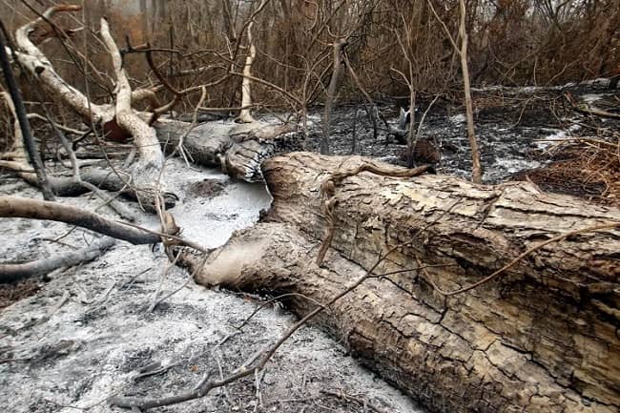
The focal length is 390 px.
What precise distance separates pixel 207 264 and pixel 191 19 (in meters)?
5.43

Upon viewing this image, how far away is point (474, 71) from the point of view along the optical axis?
537 centimetres

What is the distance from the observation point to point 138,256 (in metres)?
2.41

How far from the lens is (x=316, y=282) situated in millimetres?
1839

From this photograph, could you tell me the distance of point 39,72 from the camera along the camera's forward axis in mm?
4227

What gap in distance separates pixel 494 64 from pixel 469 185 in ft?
15.2

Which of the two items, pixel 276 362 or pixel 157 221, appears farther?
pixel 157 221

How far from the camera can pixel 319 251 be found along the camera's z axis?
1936mm

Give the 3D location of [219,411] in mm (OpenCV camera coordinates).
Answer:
(-302, 687, 1314)

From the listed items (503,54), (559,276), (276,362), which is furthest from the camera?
(503,54)

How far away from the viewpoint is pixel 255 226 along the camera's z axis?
229 centimetres

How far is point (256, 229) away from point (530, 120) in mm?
3236

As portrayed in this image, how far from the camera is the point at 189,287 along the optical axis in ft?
6.93

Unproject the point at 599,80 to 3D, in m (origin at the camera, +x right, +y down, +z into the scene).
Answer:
(3.74, -1.63, 5.07)

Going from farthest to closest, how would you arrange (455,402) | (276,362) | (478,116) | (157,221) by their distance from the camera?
(478,116) > (157,221) > (276,362) > (455,402)

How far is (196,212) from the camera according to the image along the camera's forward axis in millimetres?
3023

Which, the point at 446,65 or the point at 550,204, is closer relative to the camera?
the point at 550,204

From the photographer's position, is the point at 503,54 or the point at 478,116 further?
the point at 503,54

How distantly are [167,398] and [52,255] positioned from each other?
1.60 meters

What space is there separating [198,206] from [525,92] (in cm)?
393

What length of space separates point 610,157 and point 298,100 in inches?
92.0

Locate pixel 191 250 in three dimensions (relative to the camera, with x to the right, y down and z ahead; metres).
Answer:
(-0.72, 0.27, 2.37)

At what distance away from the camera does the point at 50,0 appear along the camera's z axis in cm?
431
